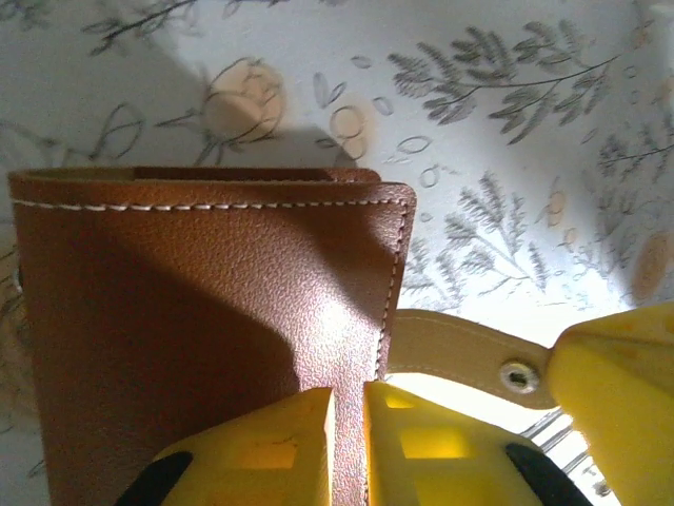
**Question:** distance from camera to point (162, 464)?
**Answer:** 6.1cm

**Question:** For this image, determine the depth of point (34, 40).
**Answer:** 6.7cm

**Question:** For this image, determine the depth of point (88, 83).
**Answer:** 7.2cm

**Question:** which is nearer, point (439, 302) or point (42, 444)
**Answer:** point (42, 444)

